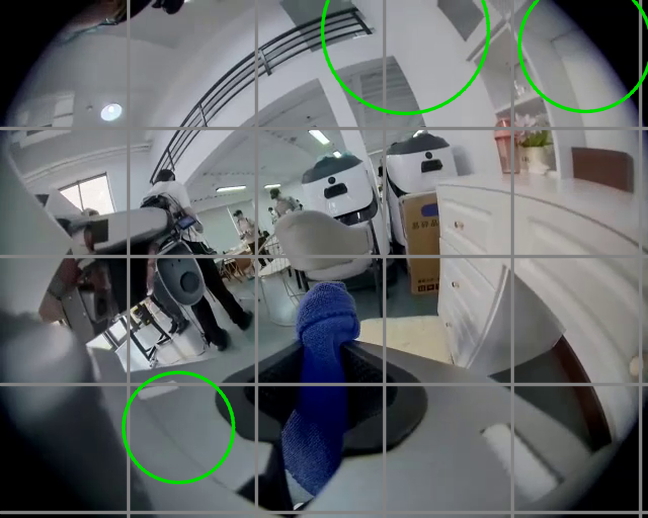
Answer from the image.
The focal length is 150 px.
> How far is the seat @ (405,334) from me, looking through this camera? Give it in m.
0.36
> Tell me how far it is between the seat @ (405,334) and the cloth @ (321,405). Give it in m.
0.37
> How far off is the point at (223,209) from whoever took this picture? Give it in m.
4.44
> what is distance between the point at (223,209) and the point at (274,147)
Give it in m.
2.74
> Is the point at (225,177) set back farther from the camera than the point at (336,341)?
yes
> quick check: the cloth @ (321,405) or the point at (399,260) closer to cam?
cloth @ (321,405)
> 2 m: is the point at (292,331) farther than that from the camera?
no
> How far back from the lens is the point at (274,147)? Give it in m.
3.13
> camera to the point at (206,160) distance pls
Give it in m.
2.02
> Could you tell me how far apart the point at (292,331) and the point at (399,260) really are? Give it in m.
1.16
